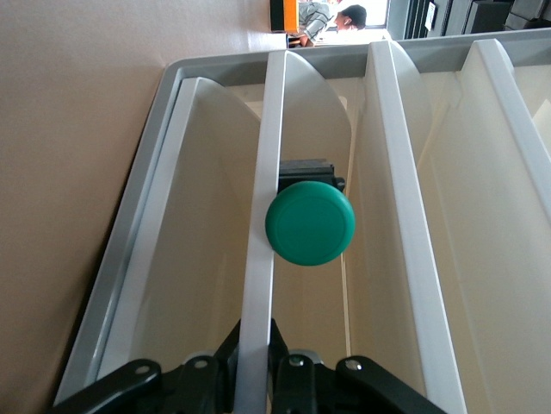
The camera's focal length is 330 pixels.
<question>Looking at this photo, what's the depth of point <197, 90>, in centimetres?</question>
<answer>24.1</answer>
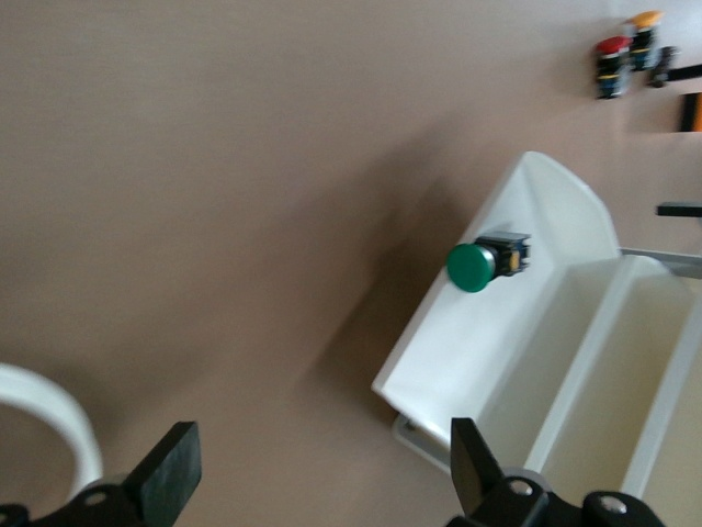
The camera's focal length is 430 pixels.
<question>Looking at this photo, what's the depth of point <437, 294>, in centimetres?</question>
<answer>33.2</answer>
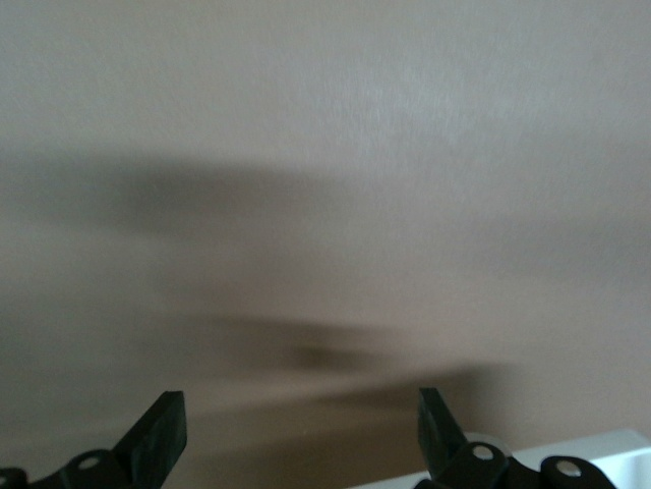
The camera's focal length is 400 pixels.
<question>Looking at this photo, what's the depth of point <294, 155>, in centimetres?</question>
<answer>18.6</answer>
